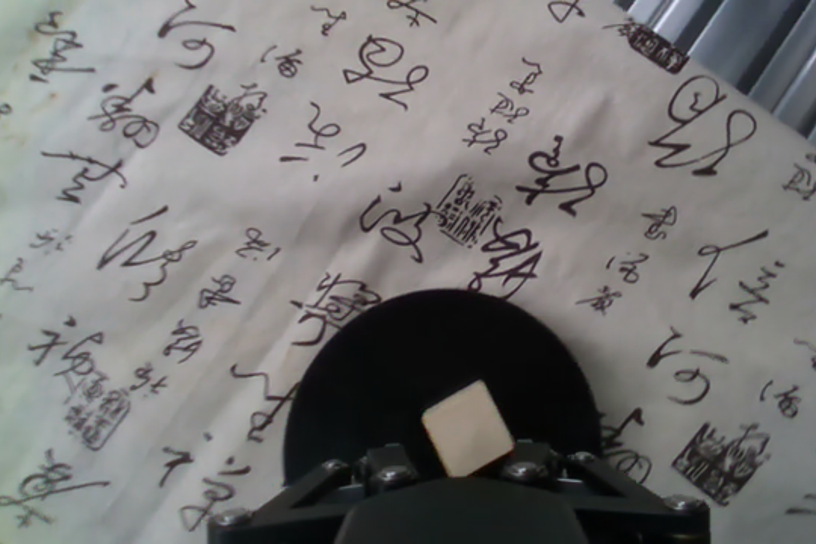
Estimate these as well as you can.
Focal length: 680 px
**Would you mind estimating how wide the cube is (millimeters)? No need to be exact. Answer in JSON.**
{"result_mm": 31}

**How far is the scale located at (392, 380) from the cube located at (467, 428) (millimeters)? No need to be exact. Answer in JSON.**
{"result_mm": 49}

